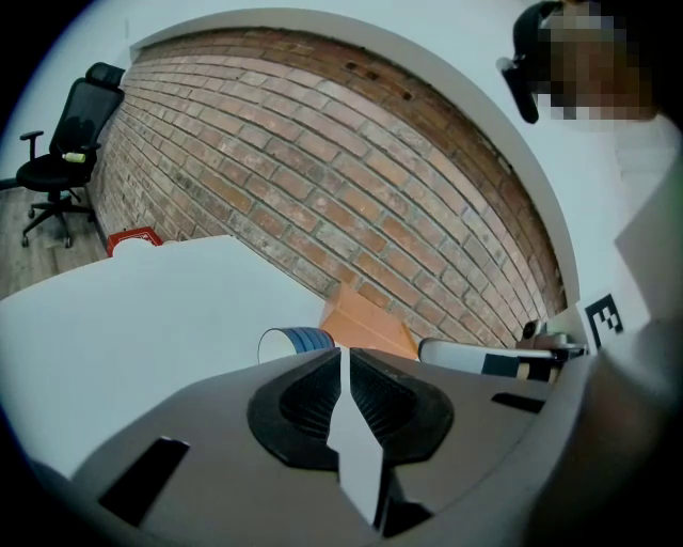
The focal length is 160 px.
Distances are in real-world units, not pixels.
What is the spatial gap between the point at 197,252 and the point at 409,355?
0.52 meters

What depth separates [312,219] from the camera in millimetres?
398

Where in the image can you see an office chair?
[67, 161]

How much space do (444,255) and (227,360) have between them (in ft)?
1.71

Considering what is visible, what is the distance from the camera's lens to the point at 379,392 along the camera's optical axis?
7.1 cm

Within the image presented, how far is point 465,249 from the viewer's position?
15.97 inches

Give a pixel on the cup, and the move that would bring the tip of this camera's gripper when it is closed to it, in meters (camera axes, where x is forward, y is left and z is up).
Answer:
(296, 343), offset (0.053, 0.060, -0.025)

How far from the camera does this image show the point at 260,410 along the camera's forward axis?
0.132ft

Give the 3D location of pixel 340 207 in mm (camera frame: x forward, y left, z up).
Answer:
(389, 7, 160)

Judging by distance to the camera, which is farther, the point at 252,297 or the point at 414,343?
the point at 414,343

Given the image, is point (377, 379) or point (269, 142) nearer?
point (377, 379)

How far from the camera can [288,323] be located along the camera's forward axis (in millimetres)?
291

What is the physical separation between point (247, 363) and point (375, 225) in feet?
1.26

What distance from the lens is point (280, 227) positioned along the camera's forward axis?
0.40m

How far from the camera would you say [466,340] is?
488 millimetres

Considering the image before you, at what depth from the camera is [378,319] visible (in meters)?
0.39

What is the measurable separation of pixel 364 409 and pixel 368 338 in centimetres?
25.0

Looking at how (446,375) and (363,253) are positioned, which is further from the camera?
(363,253)

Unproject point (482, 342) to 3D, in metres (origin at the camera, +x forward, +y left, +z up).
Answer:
(0.492, -0.552, -0.283)
